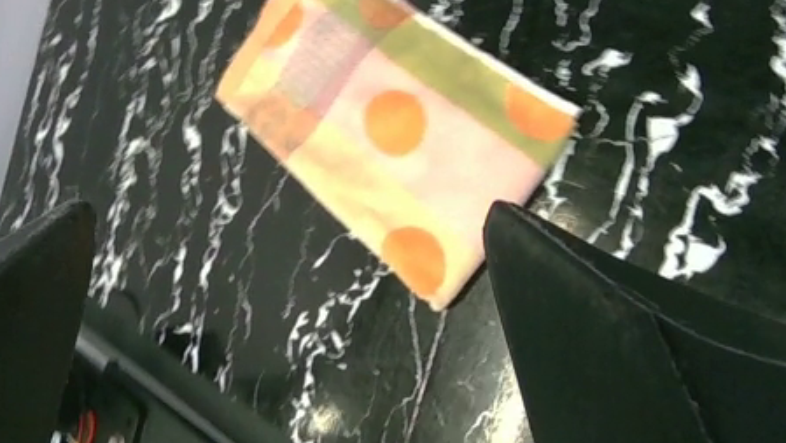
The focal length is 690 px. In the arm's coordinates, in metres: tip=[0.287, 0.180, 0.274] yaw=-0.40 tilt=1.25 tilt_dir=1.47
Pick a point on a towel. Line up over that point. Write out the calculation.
Towel: at (400, 123)
Where the gripper would land: (643, 269)
Gap right in the image: about -0.125 m
Gap up in the image: about 0.096 m
Image right, in the arm's axes = (cos(yaw), sin(yaw)) = (cos(-0.40), sin(-0.40)) = (0.921, -0.389)
Image up, in the arm's axes = (-sin(yaw), cos(yaw)) = (0.389, 0.921)
Move = gap right * image right + gap up * image up = -0.125 * (0.921, -0.389) + 0.096 * (0.389, 0.921) = (-0.078, 0.137) m
New position = tip + move = (0.287, 0.180) + (-0.078, 0.137) = (0.209, 0.317) m
Length of the move = sqrt((-0.078)^2 + 0.137^2) = 0.158 m
Lined up already (within 0.02 m)? 0.158 >= 0.02, so no
